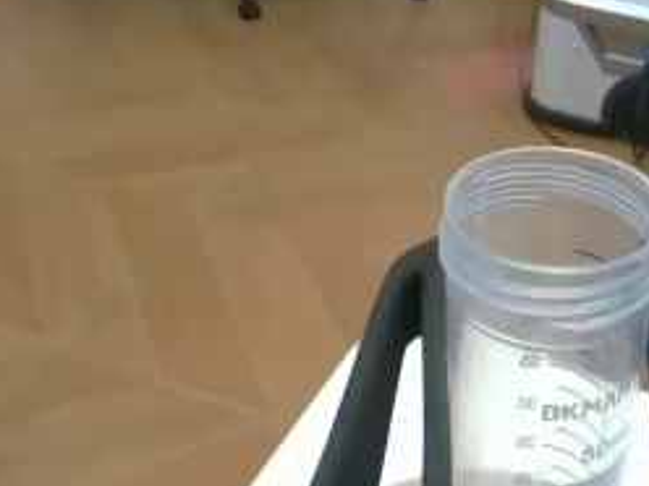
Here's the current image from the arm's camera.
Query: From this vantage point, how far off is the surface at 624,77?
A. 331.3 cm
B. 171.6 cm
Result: B.
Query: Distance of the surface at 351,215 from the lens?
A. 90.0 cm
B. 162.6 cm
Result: B.
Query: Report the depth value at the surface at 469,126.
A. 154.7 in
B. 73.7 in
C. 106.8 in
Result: B.
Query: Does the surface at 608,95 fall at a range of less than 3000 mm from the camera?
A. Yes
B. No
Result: A.
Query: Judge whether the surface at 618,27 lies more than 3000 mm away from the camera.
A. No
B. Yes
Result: A.
